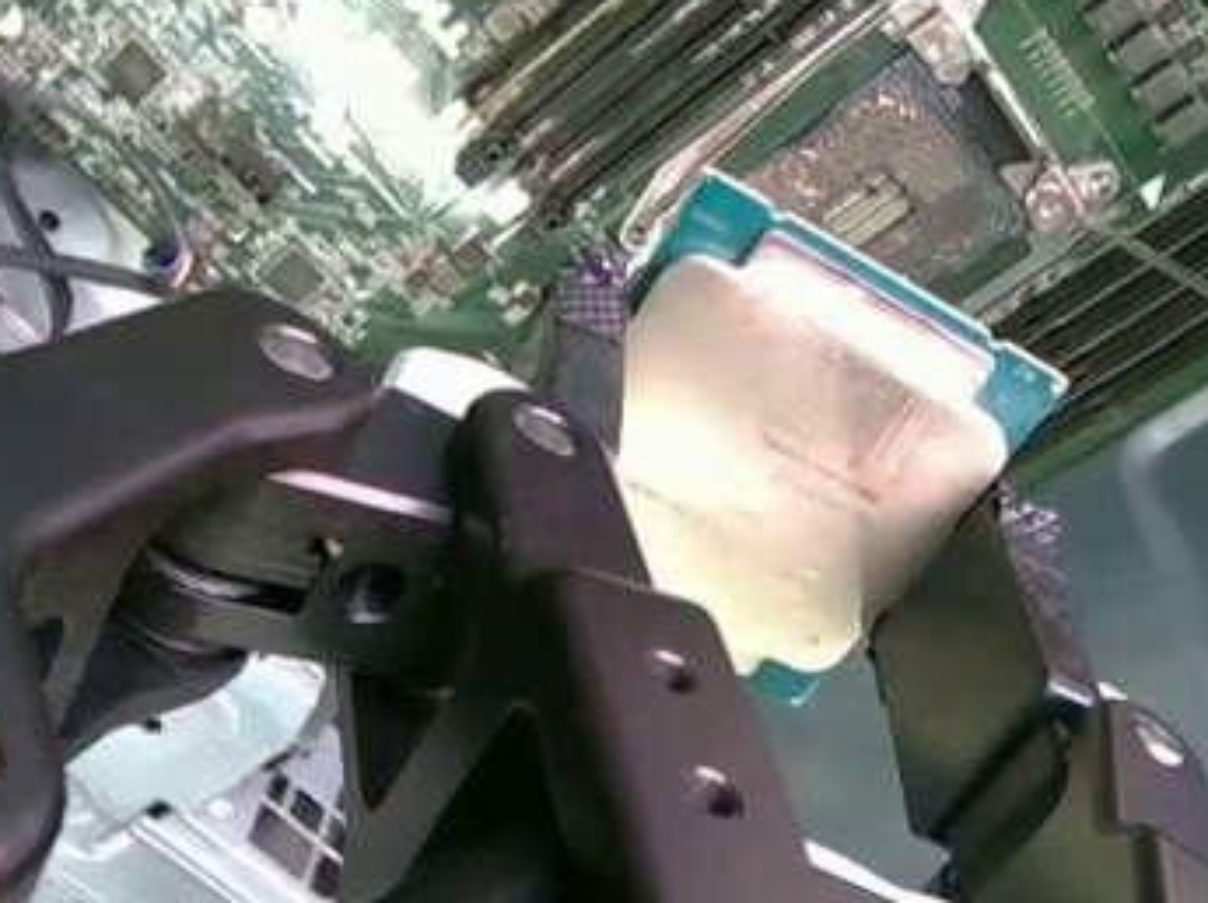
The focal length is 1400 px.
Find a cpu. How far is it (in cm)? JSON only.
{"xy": [803, 463], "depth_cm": 14.5}
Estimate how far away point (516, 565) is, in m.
0.10
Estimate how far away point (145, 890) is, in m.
0.35
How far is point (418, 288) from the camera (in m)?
0.35
